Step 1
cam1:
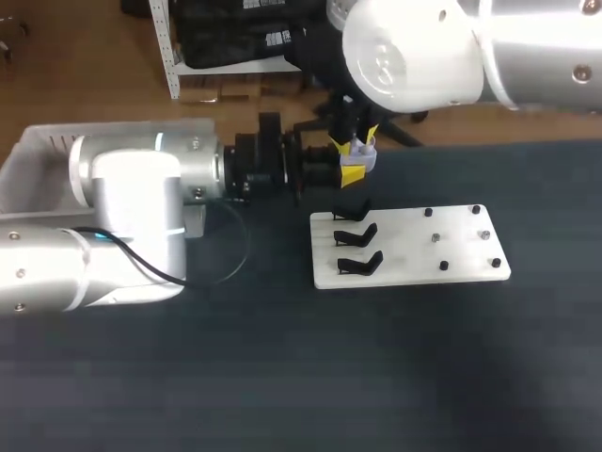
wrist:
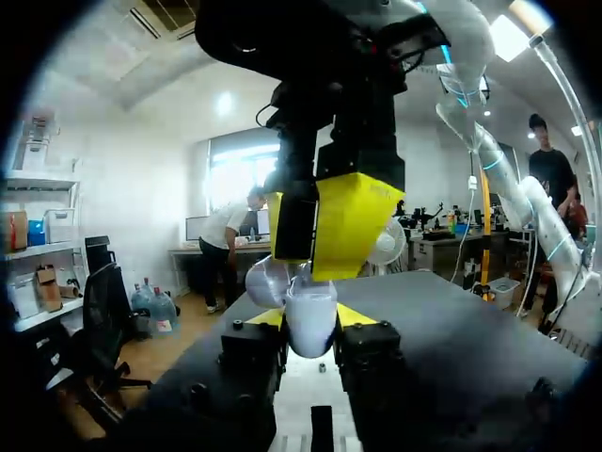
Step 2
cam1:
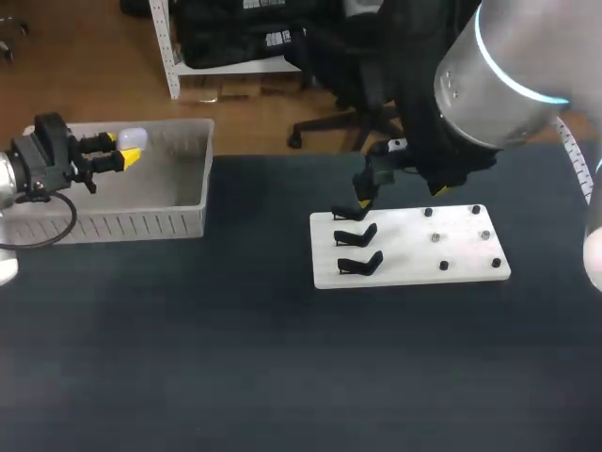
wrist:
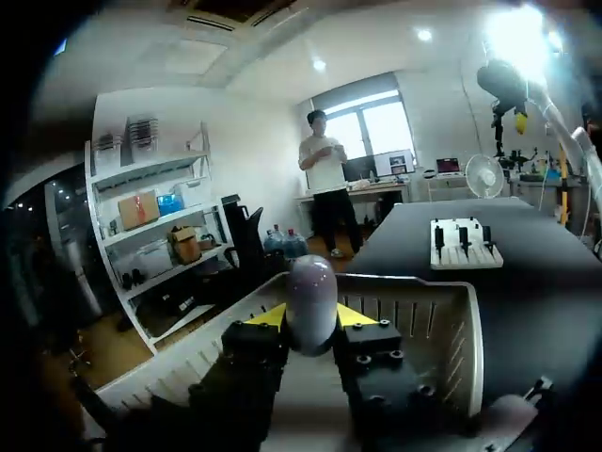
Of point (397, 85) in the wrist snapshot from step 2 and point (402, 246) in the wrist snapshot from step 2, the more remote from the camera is point (397, 85) in the wrist snapshot from step 2.
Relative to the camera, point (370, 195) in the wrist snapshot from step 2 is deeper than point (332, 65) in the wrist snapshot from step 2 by 103.4 cm.
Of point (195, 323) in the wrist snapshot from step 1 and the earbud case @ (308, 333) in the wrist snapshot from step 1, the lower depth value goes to the earbud case @ (308, 333) in the wrist snapshot from step 1.
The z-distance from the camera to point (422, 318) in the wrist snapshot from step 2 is 16.9 cm.
